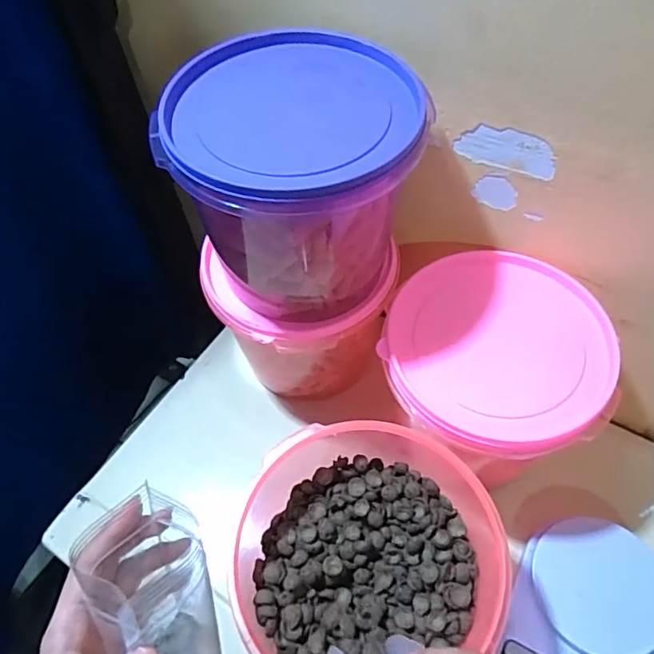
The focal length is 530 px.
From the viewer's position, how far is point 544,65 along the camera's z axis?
0.42 meters

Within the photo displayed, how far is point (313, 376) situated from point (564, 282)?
295mm

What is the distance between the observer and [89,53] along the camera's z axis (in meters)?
0.59

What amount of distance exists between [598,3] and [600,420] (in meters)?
0.32

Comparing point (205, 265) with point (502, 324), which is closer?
point (502, 324)

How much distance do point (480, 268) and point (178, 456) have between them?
0.42 m

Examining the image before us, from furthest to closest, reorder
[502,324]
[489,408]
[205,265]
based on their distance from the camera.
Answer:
[205,265], [502,324], [489,408]

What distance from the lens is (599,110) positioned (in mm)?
415

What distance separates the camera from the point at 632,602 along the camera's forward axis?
0.50 meters

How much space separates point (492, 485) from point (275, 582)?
27.2 cm

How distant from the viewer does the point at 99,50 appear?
59.2 centimetres

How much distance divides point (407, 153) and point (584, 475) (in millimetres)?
451

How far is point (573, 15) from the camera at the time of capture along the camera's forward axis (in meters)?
0.39

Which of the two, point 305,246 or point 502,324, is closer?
point 305,246

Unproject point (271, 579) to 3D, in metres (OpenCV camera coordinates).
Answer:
(-0.045, 0.205, 0.427)

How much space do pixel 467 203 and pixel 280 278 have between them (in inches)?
8.53

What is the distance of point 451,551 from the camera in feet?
1.44

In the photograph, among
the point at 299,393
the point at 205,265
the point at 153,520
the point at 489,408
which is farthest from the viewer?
the point at 299,393

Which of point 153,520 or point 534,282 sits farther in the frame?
point 534,282

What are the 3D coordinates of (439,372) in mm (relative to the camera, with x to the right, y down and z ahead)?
(103, 41, 484)

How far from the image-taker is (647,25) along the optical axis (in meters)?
0.37

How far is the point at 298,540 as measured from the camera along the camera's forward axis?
46.2 centimetres

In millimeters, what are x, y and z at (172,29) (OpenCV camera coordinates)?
(-192, -368, 652)
